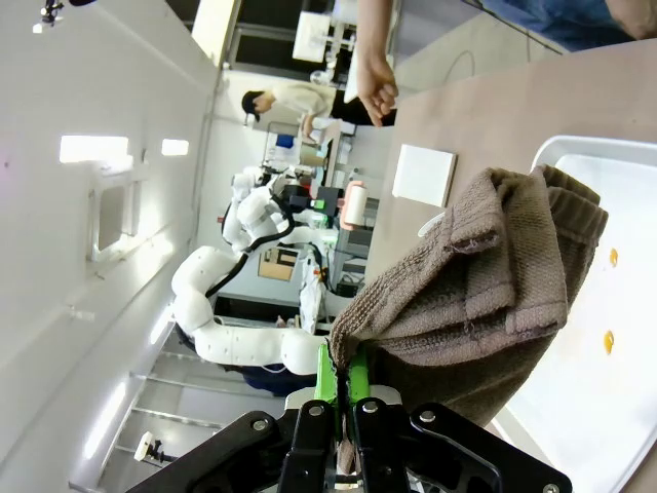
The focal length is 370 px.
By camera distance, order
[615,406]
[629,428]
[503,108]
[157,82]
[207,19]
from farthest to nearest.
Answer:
[207,19]
[157,82]
[503,108]
[615,406]
[629,428]

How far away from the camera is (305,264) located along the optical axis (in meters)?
3.186

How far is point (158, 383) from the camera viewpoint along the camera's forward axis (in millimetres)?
3774

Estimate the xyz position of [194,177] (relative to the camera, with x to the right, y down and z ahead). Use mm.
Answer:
(-2073, -1211, 5484)

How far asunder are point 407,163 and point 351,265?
5.918 ft

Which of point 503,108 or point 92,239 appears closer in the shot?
point 503,108

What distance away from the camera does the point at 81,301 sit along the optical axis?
242.4 cm

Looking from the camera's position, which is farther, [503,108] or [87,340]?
[87,340]

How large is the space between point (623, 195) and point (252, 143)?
19.606ft

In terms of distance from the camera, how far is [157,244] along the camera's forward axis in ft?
13.797

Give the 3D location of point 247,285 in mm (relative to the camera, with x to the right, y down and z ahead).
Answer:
(-1280, 466, 5862)

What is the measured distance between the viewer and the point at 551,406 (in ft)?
1.150

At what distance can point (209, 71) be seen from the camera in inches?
200.58

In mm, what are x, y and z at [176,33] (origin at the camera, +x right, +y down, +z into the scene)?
(-1639, -2385, 3314)

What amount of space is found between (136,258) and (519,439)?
3.899 metres

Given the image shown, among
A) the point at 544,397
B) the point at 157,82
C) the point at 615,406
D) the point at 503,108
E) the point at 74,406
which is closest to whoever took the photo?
the point at 615,406

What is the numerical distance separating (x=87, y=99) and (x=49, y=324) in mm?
1551

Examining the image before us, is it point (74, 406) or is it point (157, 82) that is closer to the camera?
point (74, 406)

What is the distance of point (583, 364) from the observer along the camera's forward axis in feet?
1.046

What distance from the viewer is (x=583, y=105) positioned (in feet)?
1.157

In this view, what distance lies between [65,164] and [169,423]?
2.659 m

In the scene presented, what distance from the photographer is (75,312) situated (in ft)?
7.502

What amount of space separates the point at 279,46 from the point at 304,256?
169.59 inches
